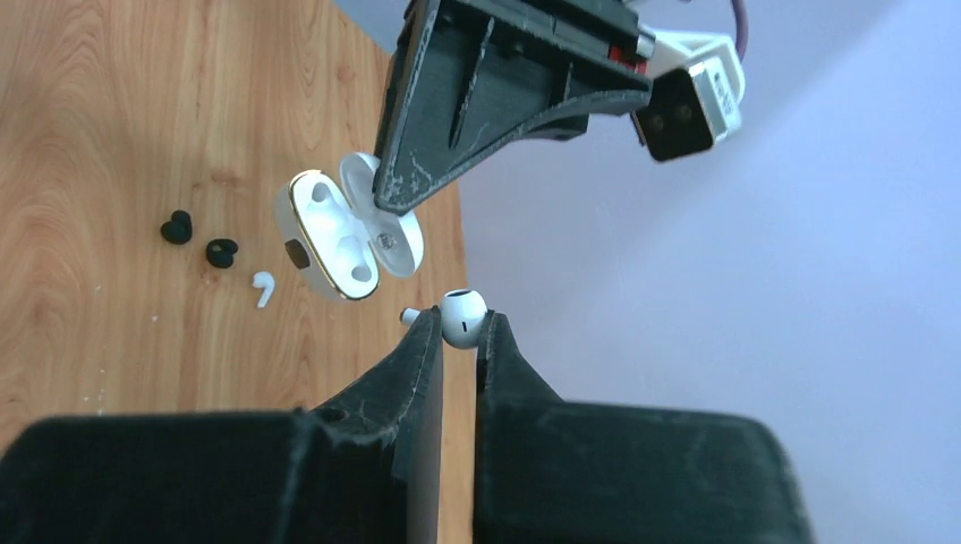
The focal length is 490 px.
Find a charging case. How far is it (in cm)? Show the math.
Location: (345, 237)
Endpoints: (321, 171), (376, 287)
Apparent size = sqrt((376 - 321)^2 + (287 - 171)^2) = 128 px
Actual size ≈ 5.0 cm
Depth = focal length * actual size / apparent size = 490 * 5.0 / 128 = 19.1 cm
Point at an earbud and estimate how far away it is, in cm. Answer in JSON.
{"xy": [461, 303], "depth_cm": 14.5}
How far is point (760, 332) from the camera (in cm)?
56.8
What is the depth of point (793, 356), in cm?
54.7
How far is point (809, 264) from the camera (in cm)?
56.2
